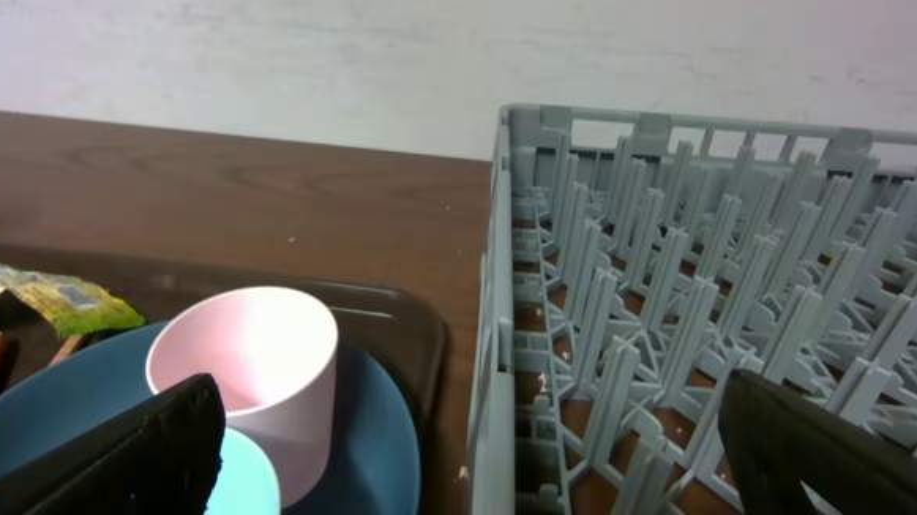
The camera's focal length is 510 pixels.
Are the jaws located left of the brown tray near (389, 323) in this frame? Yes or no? No
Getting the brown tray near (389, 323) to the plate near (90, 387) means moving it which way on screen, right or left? Left
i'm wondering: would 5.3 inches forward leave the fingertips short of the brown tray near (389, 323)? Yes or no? Yes
